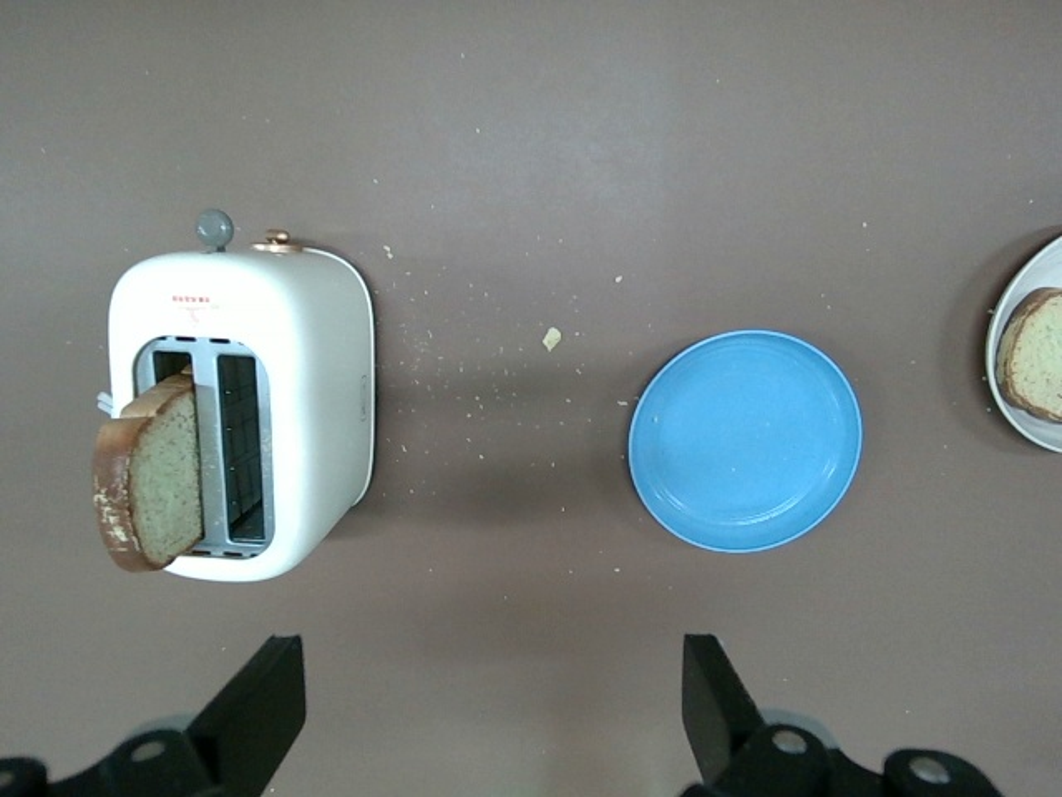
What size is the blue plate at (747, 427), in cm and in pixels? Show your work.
Physical span ≈ 19.6 cm
Opposite edges: (629, 441), (860, 441)
Span in the image = 860 − 629 = 231 px
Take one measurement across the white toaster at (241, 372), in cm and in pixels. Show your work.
Physical span ≈ 21.7 cm
Opposite edges: (238, 252), (248, 579)
Span in the image = √((248 − 238)² + (579 − 252)²) = 327 px
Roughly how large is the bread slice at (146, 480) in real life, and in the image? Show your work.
Physical span ≈ 10.5 cm
Opposite edges: (141, 395), (152, 570)
Span in the image = √((152 − 141)² + (570 − 395)²) = 175 px
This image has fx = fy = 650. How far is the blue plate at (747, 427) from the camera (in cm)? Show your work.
Depth = focal length × physical span ÷ span in the image = 650 × 19.6 ÷ 231 = 55.2 cm
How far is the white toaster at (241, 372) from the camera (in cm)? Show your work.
Depth = focal length × physical span ÷ span in the image = 650 × 21.7 ÷ 327 = 43.1 cm
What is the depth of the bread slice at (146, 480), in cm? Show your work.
Depth = focal length × physical span ÷ span in the image = 650 × 10.5 ÷ 175 = 39.0 cm
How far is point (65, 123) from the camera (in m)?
0.52
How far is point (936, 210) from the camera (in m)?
0.52
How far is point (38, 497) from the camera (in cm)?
60.4
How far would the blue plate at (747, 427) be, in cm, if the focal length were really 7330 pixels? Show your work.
Depth = focal length × physical span ÷ span in the image = 7330 × 19.6 ÷ 231 = 621.9 cm
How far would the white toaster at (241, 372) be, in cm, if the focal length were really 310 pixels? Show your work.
Depth = focal length × physical span ÷ span in the image = 310 × 21.7 ÷ 327 = 20.6 cm
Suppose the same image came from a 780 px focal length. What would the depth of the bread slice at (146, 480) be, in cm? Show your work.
Depth = focal length × physical span ÷ span in the image = 780 × 10.5 ÷ 175 = 46.8 cm
